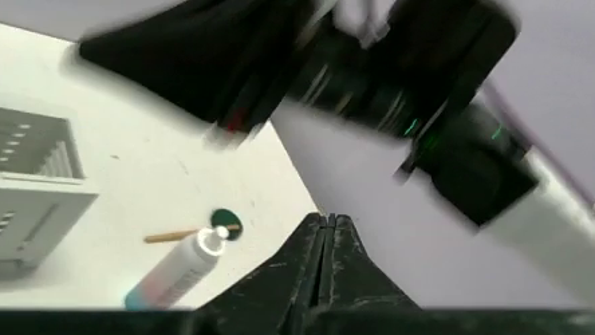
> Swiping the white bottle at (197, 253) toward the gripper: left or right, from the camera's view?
Right.
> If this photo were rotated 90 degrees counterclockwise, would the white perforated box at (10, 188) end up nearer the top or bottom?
Bottom.
